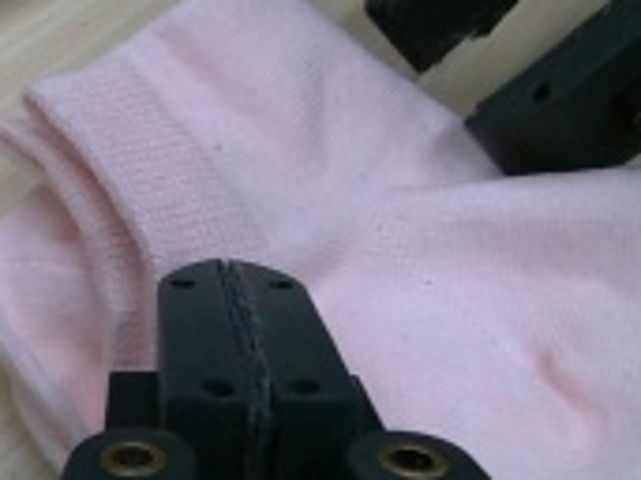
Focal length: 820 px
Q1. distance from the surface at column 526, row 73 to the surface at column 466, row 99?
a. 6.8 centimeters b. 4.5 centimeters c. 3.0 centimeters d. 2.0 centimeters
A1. b. 4.5 centimeters

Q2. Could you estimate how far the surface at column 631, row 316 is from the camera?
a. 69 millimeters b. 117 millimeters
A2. b. 117 millimeters

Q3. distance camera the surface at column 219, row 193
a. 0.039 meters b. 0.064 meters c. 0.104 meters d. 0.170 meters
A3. c. 0.104 meters

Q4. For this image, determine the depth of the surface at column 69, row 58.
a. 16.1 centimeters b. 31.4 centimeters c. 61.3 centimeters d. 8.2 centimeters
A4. a. 16.1 centimeters

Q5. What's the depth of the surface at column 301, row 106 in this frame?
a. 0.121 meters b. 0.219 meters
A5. a. 0.121 meters

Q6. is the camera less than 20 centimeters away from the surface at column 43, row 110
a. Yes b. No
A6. a. Yes

